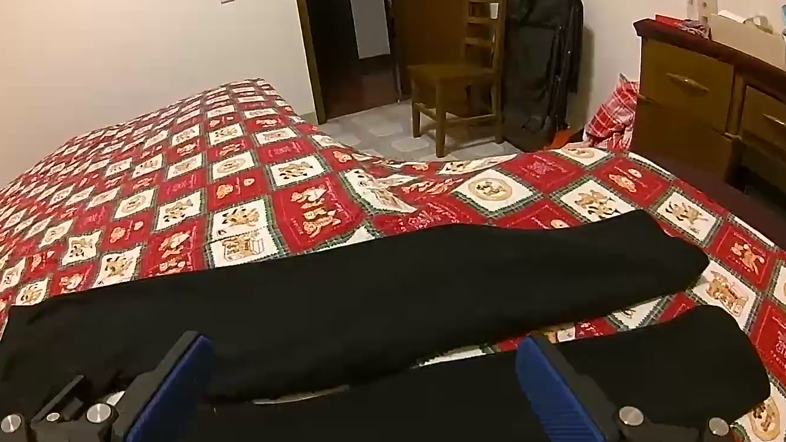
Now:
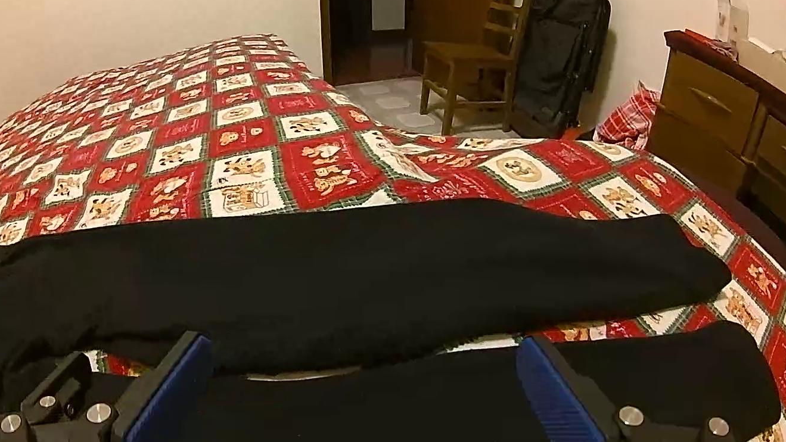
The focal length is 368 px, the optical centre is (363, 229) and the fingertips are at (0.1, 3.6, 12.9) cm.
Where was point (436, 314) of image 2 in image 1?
[416, 333]
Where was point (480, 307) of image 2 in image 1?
[458, 322]
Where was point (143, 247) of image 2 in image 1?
[154, 296]
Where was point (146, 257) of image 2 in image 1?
[158, 305]
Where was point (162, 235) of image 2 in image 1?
[172, 287]
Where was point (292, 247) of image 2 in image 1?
[286, 287]
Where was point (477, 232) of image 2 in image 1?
[448, 256]
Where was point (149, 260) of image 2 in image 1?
[160, 308]
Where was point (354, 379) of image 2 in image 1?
[346, 395]
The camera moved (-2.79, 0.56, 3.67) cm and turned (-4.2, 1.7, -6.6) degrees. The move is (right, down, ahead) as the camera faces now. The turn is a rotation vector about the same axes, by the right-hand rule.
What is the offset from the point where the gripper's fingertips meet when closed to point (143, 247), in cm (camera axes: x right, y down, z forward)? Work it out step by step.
Same point in image 1: (154, 296)
Lens distortion: too large to triangulate
Depth ≈ 29.6 cm
Right of the camera ≈ -20.4 cm
Down from the camera ≈ 1.7 cm
From the fingertips = (right, down, depth) - fingertips = (-20.4, 1.7, 29.6) - (0.1, 3.6, 12.9) = (-20.5, -1.9, 16.7) cm
If I closed now, would that point be between the fingertips? no
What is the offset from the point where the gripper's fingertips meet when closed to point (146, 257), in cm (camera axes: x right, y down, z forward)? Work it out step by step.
Same point in image 1: (158, 305)
Lens distortion: too large to triangulate
Depth ≈ 28.7 cm
Right of the camera ≈ -19.4 cm
Down from the camera ≈ 2.4 cm
From the fingertips = (right, down, depth) - fingertips = (-19.4, 2.4, 28.7) - (0.1, 3.6, 12.9) = (-19.5, -1.2, 15.8) cm
If I closed now, would that point be between the fingertips? no
